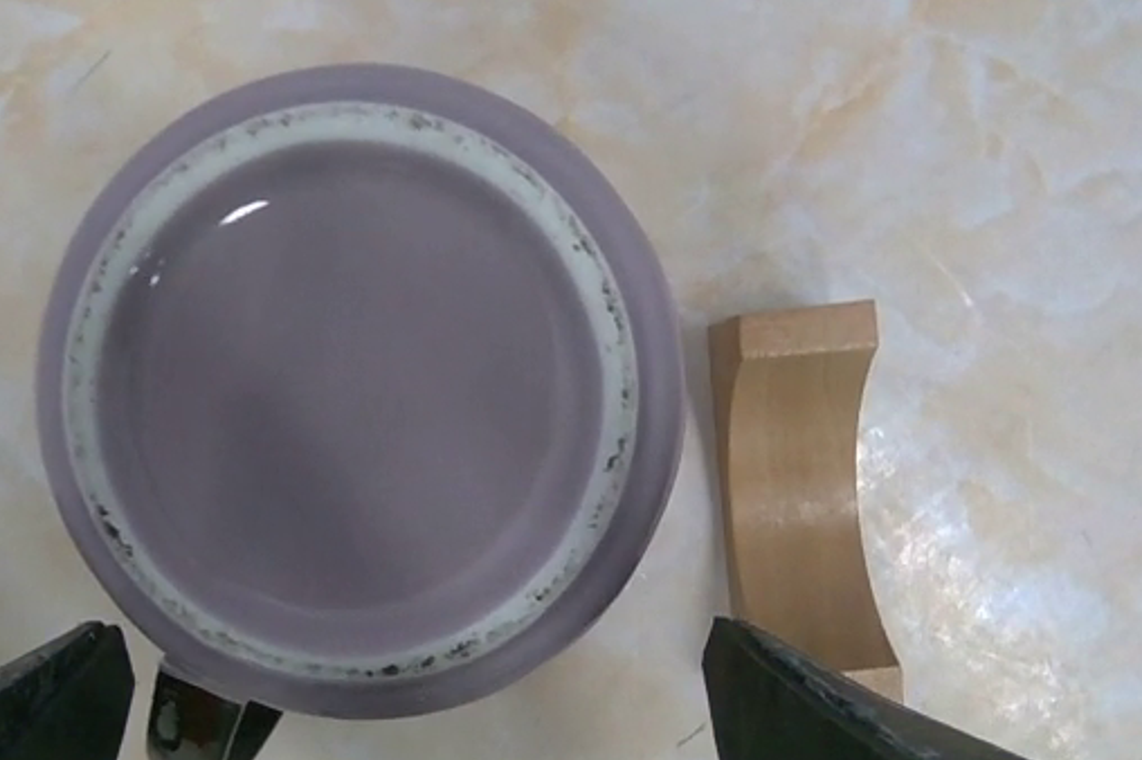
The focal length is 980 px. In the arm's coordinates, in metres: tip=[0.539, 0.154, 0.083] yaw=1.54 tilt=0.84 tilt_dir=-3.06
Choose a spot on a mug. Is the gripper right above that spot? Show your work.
Mug: at (365, 387)
Going straight down, the gripper lands at: (415, 642)
Offset right in the image: about -0.003 m
Offset up in the image: about 0.037 m
Image right, in the arm's axes = (cos(yaw), sin(yaw)) = (cos(1.54), sin(1.54)) = (0.031, 1.000)
Image up, in the arm's axes = (-sin(yaw), cos(yaw)) = (-1.000, 0.031)
Move = offset right * image right + offset up * image up = -0.003 * (0.031, 1.000) + 0.037 * (-1.000, 0.031) = (-0.037, -0.002) m
New position = tip + move = (0.539, 0.154) + (-0.037, -0.002) = (0.502, 0.152) m
Distance to move = sqrt((-0.037)^2 + (-0.002)^2) = 0.037 m
Lined up (within 0.02 m)? 0.037 >= 0.02, so no
